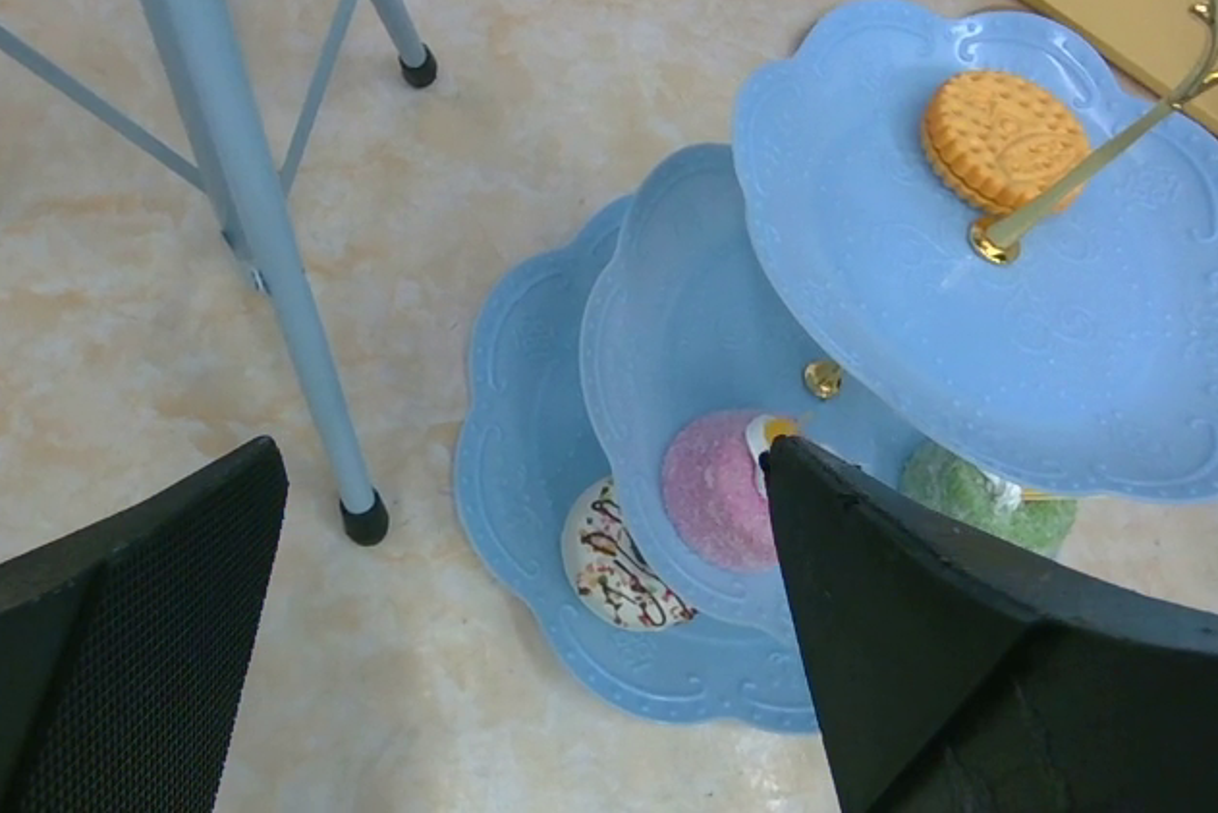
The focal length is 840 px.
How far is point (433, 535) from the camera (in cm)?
37.6
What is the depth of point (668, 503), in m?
0.278
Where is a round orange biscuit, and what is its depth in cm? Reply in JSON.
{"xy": [1002, 136], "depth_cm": 22.5}
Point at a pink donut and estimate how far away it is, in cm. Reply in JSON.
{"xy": [707, 479], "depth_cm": 26.9}
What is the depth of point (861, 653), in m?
0.107
